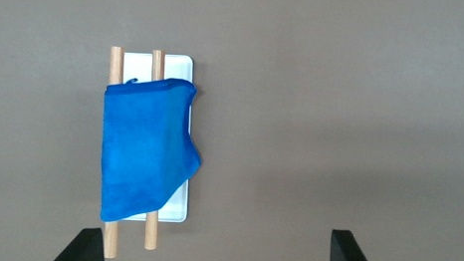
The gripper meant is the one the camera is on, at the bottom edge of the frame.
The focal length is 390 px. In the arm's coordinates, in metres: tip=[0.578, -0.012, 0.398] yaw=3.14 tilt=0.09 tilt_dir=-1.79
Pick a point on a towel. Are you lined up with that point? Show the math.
Towel: pixel (150, 156)
Spot straight below the gripper: (229, 149)
Error right in the picture ≈ -0.091 m
Error up in the picture ≈ 0.006 m
Picture right, in the arm's axes = (cos(yaw), sin(yaw)) = (cos(3.14), sin(3.14)) = (-1.000, 0.002)
Picture up, in the arm's axes = (-sin(yaw), cos(yaw)) = (-0.002, -1.000)
Move = error right × picture right + error up × picture up = -0.091 × (-1.000, 0.002) + 0.006 × (-0.002, -1.000) = (0.091, -0.006) m
New position = tip + move = (0.578, -0.012) + (0.091, -0.006) = (0.669, -0.018) m
Length of the move = √(0.091² + (-0.006)²) = 0.091 m
Lined up (within 0.02 m)? 0.091 ≥ 0.02, so no
